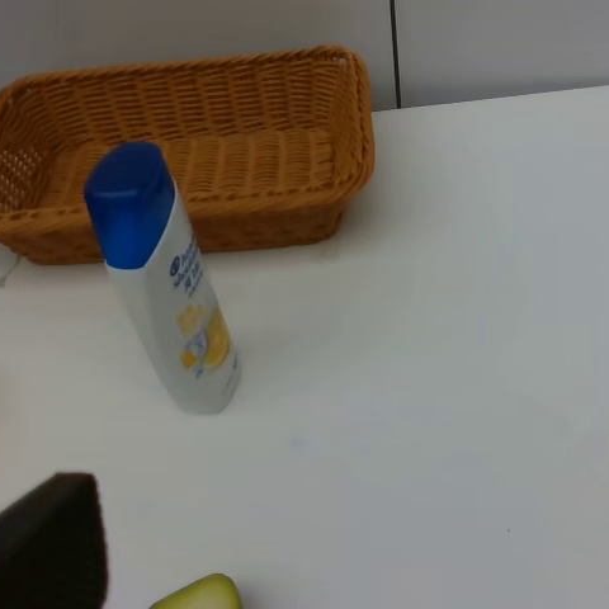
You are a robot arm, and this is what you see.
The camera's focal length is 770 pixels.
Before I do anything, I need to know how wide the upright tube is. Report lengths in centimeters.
around 4.8 centimetres

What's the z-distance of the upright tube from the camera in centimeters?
around 39.3 centimetres

